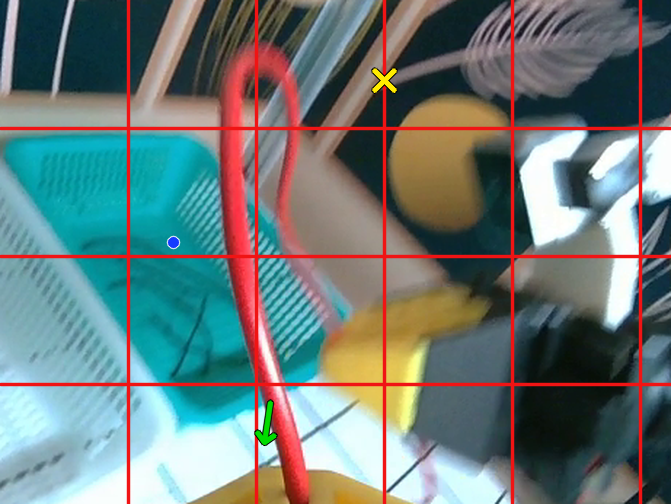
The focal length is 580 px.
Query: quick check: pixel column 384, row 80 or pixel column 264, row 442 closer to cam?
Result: pixel column 264, row 442
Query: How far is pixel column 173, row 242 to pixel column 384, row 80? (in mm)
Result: 377
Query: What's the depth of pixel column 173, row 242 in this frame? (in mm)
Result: 720
